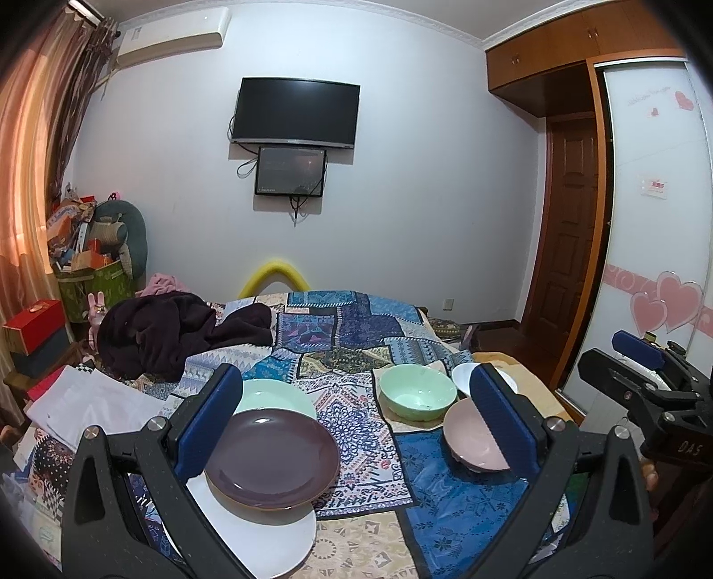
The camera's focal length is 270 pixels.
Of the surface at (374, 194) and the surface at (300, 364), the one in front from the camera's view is the surface at (300, 364).
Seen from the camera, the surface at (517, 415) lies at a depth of 7 centimetres.
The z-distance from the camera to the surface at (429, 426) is 39 centimetres.
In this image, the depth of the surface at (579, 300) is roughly 150 centimetres.
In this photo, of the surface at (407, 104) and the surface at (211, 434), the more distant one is the surface at (407, 104).
